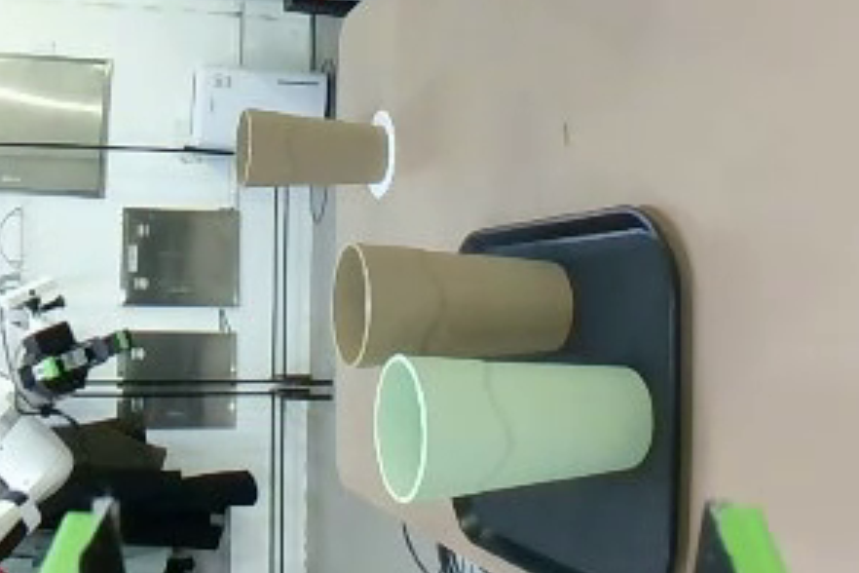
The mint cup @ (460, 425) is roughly 7 centimetres across.
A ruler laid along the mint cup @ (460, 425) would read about 17 centimetres.
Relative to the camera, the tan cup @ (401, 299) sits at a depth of 68 centimetres.
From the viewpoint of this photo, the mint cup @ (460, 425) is 58 centimetres away.
